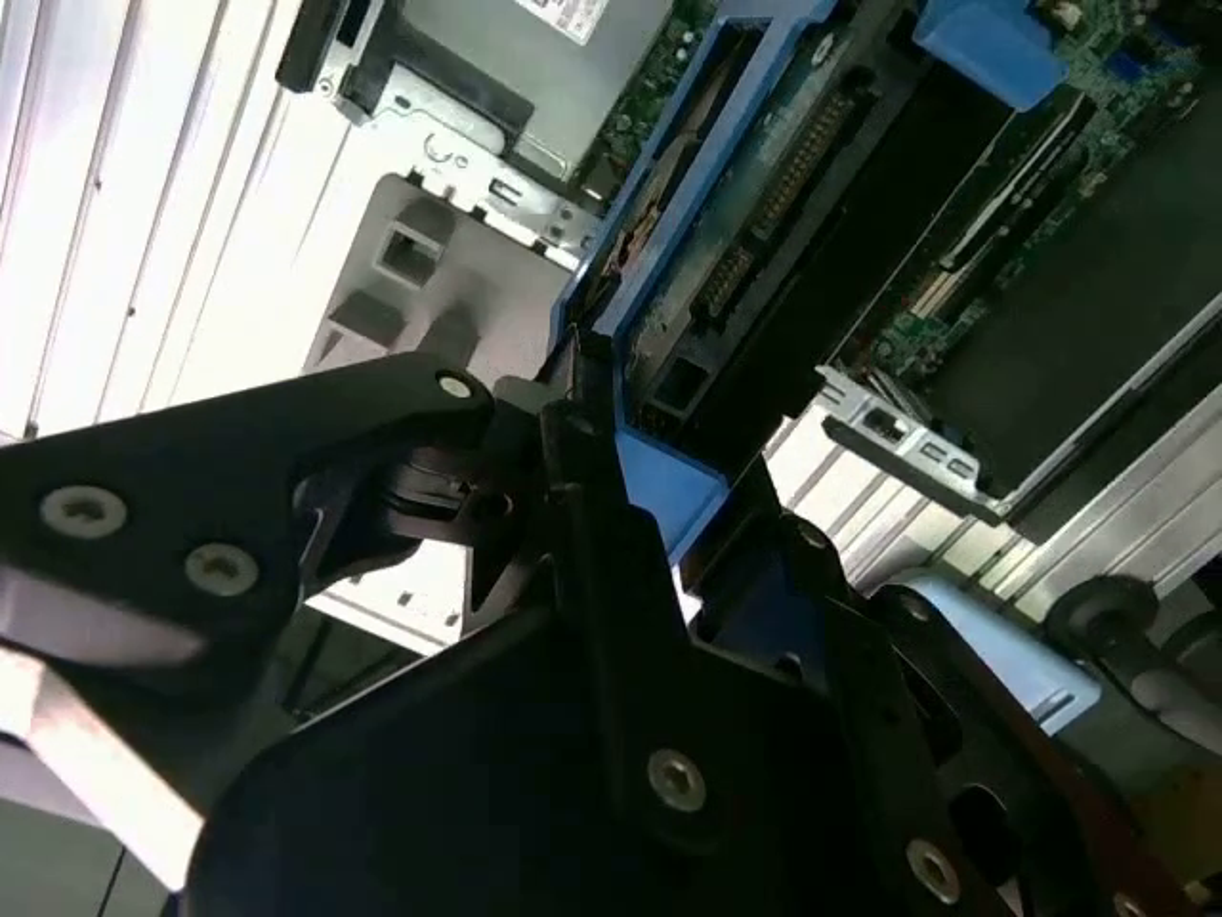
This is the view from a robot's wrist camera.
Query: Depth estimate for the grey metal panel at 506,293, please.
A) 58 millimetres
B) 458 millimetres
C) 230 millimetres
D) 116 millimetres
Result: B
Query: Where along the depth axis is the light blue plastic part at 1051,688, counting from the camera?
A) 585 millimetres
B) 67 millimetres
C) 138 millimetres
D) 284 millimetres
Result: A
